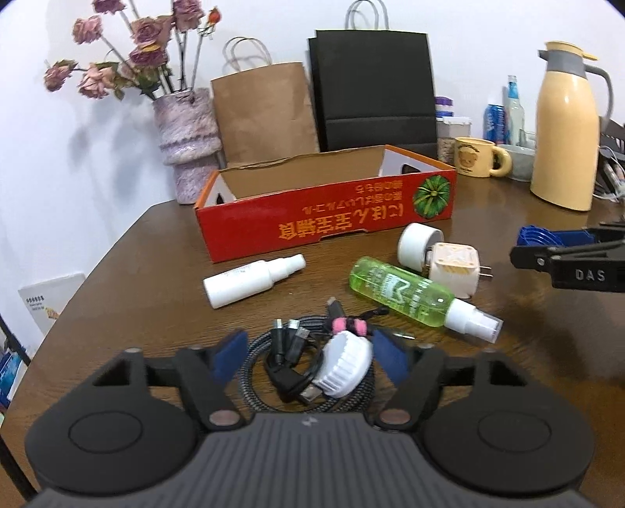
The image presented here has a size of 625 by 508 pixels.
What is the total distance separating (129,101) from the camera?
53.6cm

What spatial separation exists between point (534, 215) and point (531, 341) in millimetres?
295

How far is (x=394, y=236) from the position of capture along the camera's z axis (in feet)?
1.125

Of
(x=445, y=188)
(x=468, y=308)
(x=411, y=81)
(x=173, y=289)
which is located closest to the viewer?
(x=468, y=308)

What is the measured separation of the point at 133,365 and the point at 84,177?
0.809 m

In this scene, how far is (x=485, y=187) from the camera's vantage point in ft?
1.592

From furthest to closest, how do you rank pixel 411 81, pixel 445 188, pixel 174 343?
pixel 411 81, pixel 445 188, pixel 174 343

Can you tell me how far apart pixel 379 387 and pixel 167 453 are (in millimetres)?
148

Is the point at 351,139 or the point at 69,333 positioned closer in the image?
the point at 69,333

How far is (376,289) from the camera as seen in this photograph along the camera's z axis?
0.742 ft

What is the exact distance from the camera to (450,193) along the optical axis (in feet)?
1.154

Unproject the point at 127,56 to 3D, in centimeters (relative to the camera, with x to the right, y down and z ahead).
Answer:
(-44.7, -49.5, 47.0)

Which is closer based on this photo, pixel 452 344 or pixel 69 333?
pixel 452 344

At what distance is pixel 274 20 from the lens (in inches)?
19.61

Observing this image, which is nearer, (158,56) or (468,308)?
(468,308)

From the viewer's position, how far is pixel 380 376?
17.3 cm

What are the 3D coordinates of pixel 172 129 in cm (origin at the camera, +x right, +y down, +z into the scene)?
(-27.1, -25.6, 48.5)

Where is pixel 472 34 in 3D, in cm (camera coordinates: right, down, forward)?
(45.5, -63.9, 53.8)

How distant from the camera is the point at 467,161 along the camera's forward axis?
542 millimetres

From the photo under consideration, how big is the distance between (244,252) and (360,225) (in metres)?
0.143

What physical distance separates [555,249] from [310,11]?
69.1 cm

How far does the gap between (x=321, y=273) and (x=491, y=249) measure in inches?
7.89

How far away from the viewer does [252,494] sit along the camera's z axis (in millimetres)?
37
